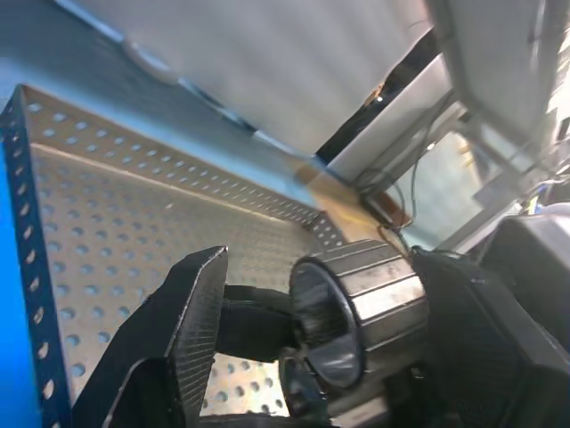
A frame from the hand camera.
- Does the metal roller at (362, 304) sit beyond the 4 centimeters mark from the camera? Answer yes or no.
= yes
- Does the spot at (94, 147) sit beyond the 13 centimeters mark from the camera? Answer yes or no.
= yes
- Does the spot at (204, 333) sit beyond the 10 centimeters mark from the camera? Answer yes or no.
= no
